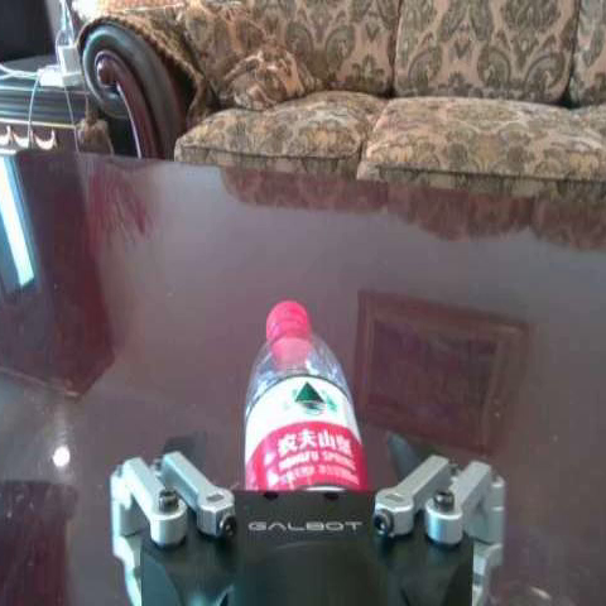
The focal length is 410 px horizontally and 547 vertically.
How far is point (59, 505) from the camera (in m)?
0.242
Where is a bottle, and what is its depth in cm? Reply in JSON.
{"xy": [301, 432], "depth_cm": 18.4}
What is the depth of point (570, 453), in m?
0.262
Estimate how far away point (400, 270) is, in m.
0.437
